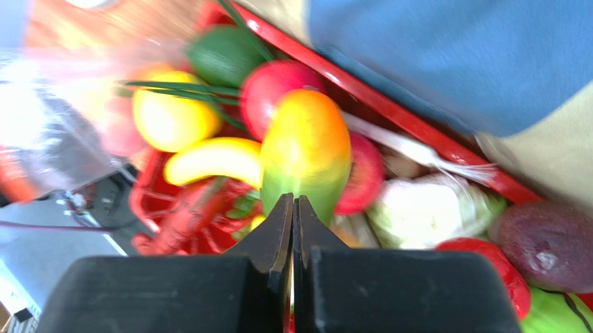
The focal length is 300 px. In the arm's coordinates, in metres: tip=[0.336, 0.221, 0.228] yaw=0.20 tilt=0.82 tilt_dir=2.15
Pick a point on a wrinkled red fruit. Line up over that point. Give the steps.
Wrinkled red fruit: at (361, 192)
Where the gripper would land: (346, 165)
Gap right in the image ≈ 0.015 m
Gap up in the image ≈ -0.022 m
Image right, in the arm's axes = (cos(yaw), sin(yaw)) = (cos(0.20), sin(0.20)) = (0.980, 0.199)
Image up, in the arm's axes = (-sin(yaw), cos(yaw)) = (-0.199, 0.980)
Move = gap right × image right + gap up × image up = 0.015 × (0.980, 0.199) + (-0.022) × (-0.199, 0.980) = (0.019, -0.019) m
Target = tip + move = (0.336, 0.221) + (0.019, -0.019) = (0.355, 0.202) m
Distance to move = √(0.019² + (-0.019)²) = 0.027 m
Lined up before moving (within 0.02 m)? 0.027 ≥ 0.02, so no
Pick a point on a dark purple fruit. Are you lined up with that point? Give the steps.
Dark purple fruit: at (540, 231)
Where the gripper would land: (346, 165)
Gap right in the image ≈ 0.132 m
Gap up in the image ≈ -0.031 m
Image right, in the arm's axes = (cos(yaw), sin(yaw)) = (cos(0.20), sin(0.20)) = (0.980, 0.199)
Image up, in the arm's axes = (-sin(yaw), cos(yaw)) = (-0.199, 0.980)
Move = gap right × image right + gap up × image up = 0.132 × (0.980, 0.199) + (-0.031) × (-0.199, 0.980) = (0.136, -0.004) m
Target = tip + move = (0.336, 0.221) + (0.136, -0.004) = (0.472, 0.217) m
Distance to move = √(0.136² + (-0.004)²) = 0.136 m
Lined up (within 0.02 m)? 0.136 ≥ 0.02, so no
